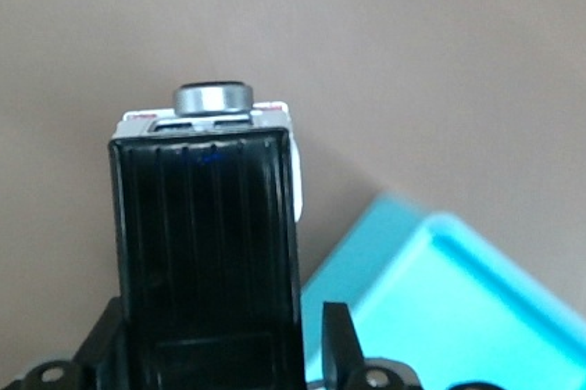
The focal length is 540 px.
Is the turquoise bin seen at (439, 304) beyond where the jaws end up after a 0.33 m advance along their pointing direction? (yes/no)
No.
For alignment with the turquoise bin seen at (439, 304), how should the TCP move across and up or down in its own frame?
Go 0.137 m right and 0.091 m down.
